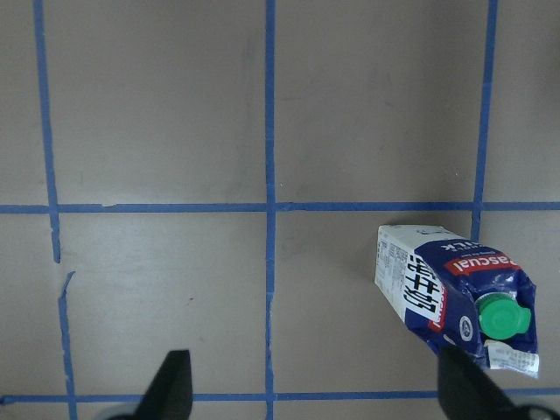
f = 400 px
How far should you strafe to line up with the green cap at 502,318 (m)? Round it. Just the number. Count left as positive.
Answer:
-0.14
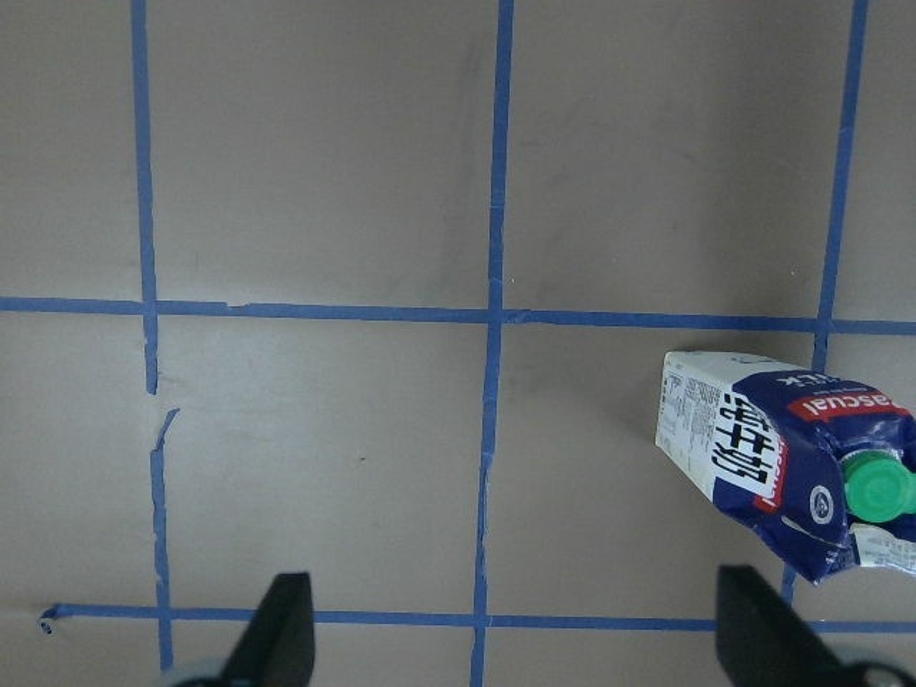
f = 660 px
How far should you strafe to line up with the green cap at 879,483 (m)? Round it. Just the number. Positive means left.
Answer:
-0.18
